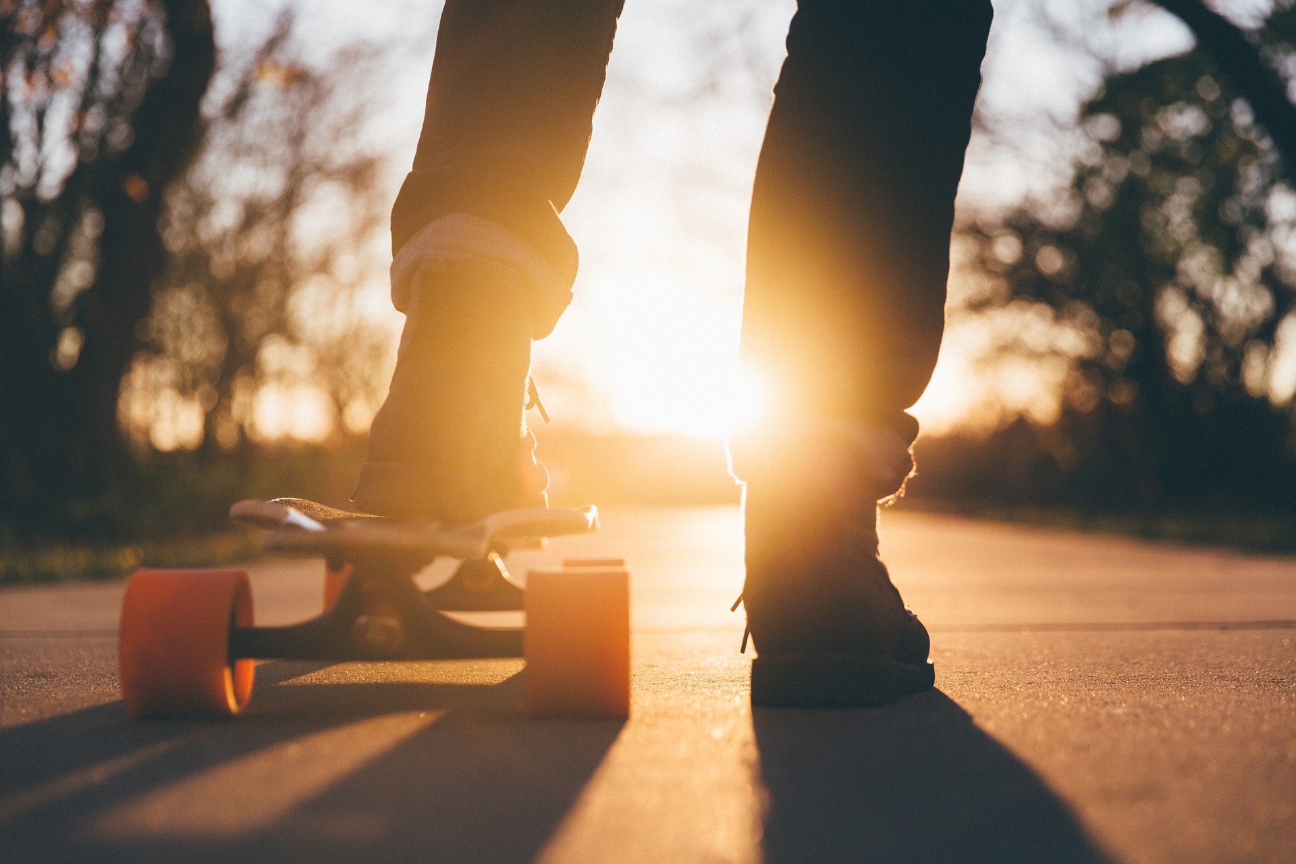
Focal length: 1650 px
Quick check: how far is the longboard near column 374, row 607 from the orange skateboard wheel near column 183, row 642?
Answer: 0.098 m
